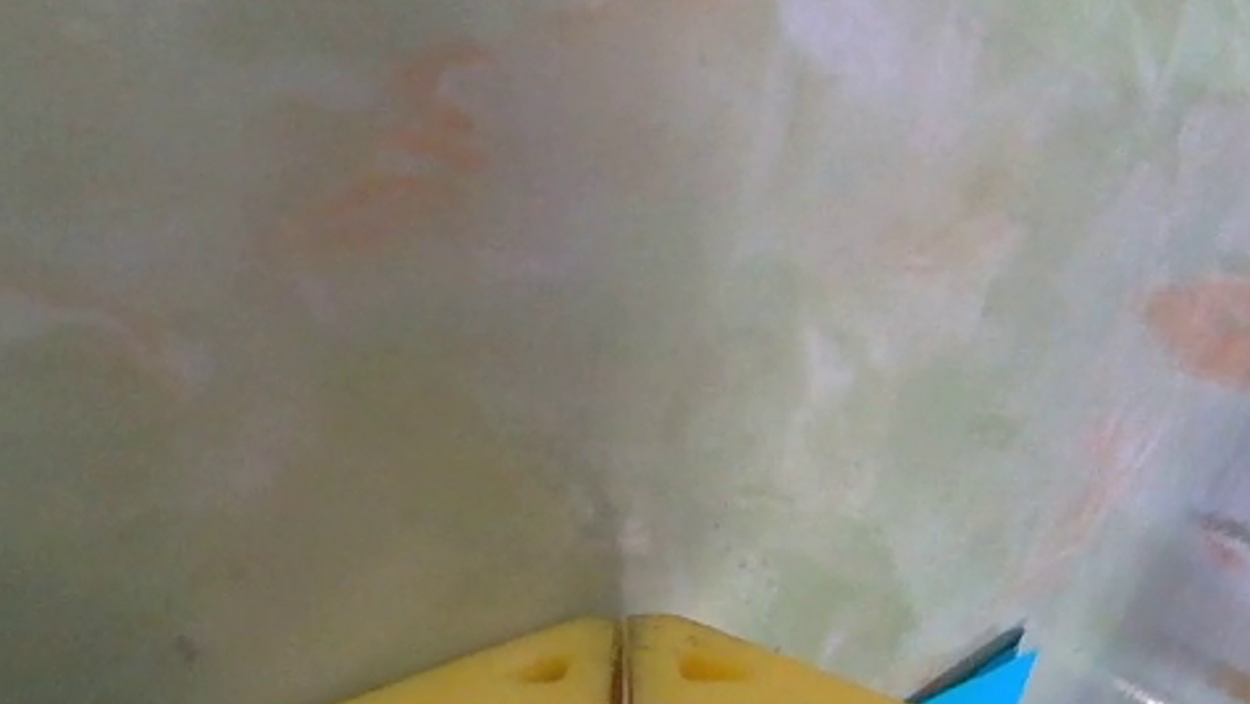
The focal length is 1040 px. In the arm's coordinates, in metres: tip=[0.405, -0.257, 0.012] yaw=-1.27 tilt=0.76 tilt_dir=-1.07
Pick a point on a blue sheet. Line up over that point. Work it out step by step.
Blue sheet: at (991, 681)
Spot straight below the gripper: (621, 600)
Offset right in the image ≈ 0.078 m
Offset up in the image ≈ -0.056 m
Image right, in the arm's axes = (cos(yaw), sin(yaw)) = (cos(-1.27), sin(-1.27)) = (0.296, -0.955)
Image up, in the arm's axes = (-sin(yaw), cos(yaw)) = (0.955, 0.296)
Move = offset right * image right + offset up * image up = 0.078 * (0.296, -0.955) + (-0.056) * (0.955, 0.296) = (-0.030, -0.091) m
New position = tip + move = (0.405, -0.257) + (-0.030, -0.091) = (0.375, -0.348) m
Length of the move = sqrt((-0.030)^2 + (-0.091)^2) = 0.096 m
Lined up to begin with (within 0.02 m)? 0.096 >= 0.02, so no
